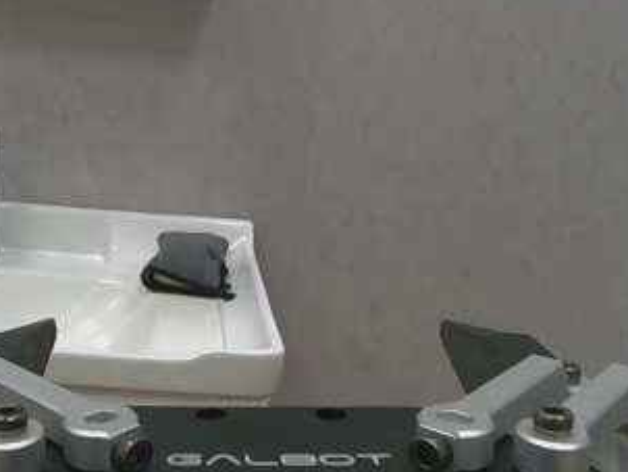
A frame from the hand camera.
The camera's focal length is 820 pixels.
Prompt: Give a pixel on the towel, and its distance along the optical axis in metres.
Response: (190, 260), 1.12 m

